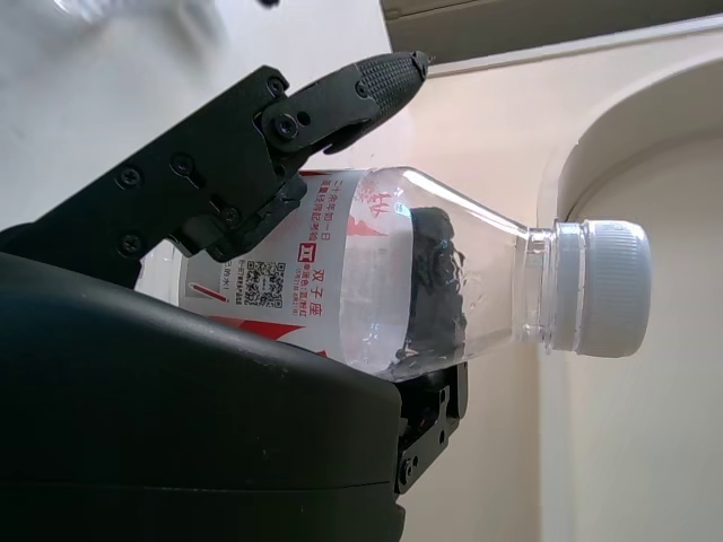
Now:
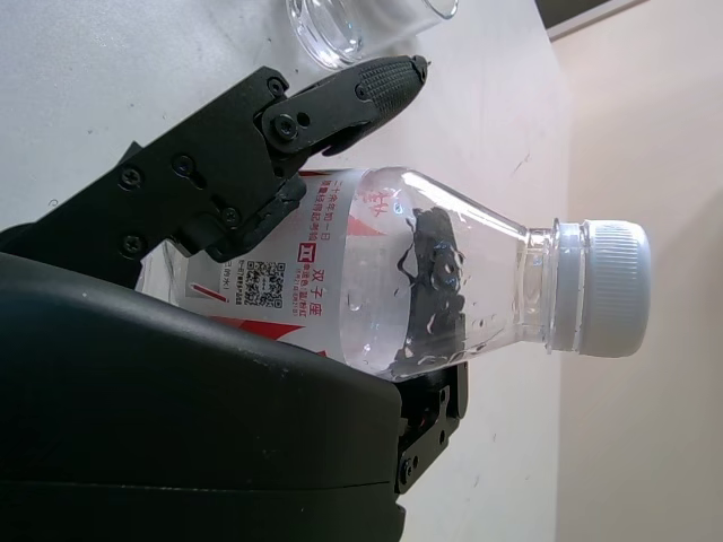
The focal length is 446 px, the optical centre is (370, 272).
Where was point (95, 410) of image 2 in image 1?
on the gripper
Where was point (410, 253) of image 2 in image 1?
moved
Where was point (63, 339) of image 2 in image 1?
on the gripper
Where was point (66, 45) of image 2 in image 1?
out of view
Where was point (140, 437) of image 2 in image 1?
on the gripper
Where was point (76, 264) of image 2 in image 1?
on the gripper
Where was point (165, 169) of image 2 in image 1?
on the gripper
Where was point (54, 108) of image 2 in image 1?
out of view
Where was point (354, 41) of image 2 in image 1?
out of view
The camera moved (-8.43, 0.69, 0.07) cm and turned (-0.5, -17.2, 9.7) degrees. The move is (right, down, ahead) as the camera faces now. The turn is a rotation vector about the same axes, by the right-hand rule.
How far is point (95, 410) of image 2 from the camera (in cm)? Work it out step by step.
In image 1: it moves with the camera, so can't triangulate
Estimated depth ≈ 4.9 cm
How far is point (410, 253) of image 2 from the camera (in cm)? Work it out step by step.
In image 1: it moved, so can't triangulate
Estimated depth ≈ 10.4 cm
